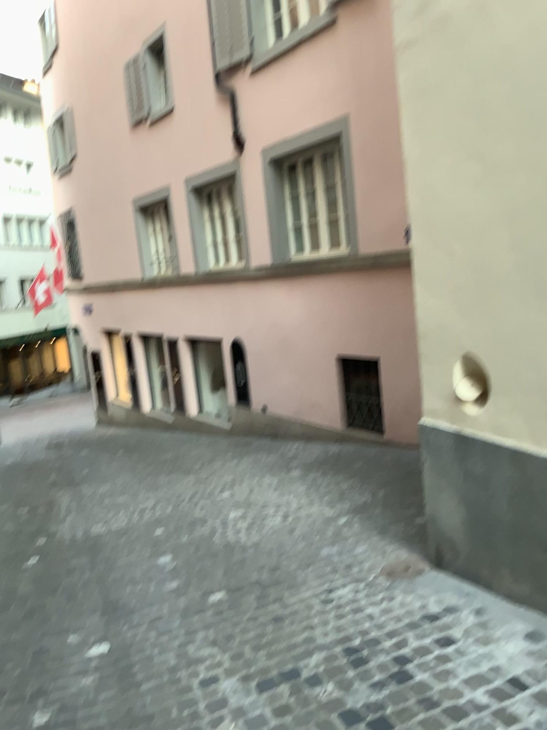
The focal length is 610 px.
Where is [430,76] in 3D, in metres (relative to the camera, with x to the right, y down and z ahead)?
(0.77, -1.42, 3.02)

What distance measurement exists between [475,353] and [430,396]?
0.42 m

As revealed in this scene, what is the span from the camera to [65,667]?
3141 millimetres

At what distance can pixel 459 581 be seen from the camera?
132 inches

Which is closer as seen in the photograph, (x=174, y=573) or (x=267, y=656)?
(x=267, y=656)

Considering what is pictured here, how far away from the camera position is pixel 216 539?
4668 mm

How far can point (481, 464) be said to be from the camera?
313cm

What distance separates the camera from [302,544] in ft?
14.0

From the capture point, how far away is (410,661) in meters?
2.65

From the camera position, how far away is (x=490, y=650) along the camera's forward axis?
8.63 ft

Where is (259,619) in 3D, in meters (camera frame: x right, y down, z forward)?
(-0.08, 1.39, 3.30)

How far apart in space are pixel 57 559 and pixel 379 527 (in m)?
2.52

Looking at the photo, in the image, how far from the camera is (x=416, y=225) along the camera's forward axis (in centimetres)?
329

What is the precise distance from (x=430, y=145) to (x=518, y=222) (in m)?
0.71

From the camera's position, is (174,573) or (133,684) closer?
(133,684)

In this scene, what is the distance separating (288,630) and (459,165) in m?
2.48

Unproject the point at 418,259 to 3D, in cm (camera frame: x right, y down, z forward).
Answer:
(78, -56, 331)

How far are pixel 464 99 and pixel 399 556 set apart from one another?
8.53ft

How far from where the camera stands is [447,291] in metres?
3.17

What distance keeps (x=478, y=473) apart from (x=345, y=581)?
3.42ft
